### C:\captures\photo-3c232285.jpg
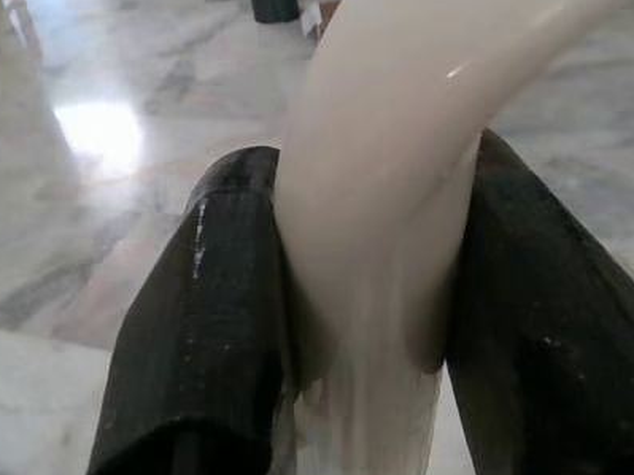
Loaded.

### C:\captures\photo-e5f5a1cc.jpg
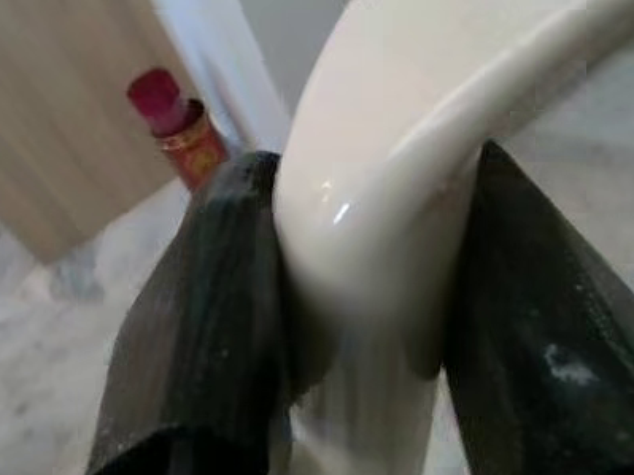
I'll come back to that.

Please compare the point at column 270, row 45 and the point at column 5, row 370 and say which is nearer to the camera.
The point at column 270, row 45
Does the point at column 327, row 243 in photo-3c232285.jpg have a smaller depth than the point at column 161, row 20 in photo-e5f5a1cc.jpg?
Yep
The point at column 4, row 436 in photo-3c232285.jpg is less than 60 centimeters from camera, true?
Nope
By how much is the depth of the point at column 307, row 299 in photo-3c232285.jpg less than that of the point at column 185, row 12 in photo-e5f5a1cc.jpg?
79.2 centimeters
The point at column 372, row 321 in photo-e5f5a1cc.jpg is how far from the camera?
6.8 centimeters
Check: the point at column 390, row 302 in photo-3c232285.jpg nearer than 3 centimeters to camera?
Nope
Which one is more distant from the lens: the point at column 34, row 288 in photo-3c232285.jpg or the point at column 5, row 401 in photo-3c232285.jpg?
The point at column 34, row 288 in photo-3c232285.jpg
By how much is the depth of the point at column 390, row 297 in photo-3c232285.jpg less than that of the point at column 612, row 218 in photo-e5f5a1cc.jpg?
85.3 centimeters
